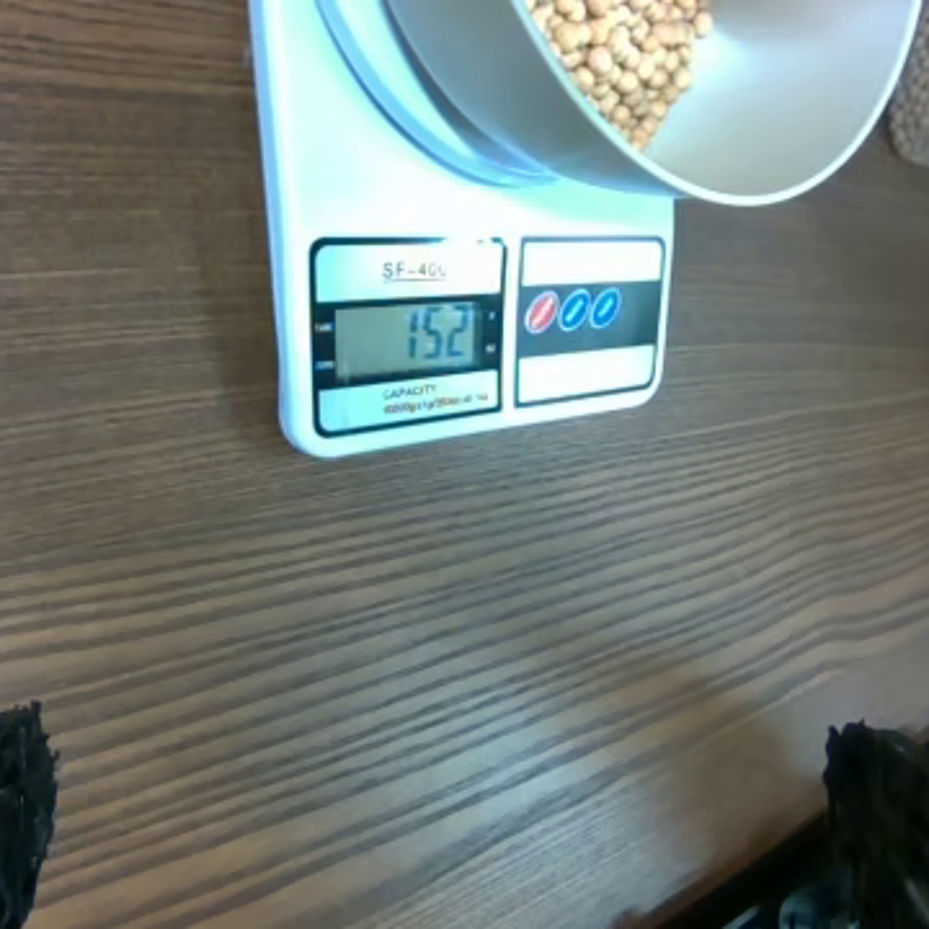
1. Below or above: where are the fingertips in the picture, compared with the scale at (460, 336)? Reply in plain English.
The fingertips appear below the scale at (460, 336) in the picture.
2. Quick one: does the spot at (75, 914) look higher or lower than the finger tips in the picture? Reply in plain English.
The spot at (75, 914) is lower in the picture.
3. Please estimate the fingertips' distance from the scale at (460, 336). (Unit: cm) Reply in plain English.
My estimate: 18 centimeters.
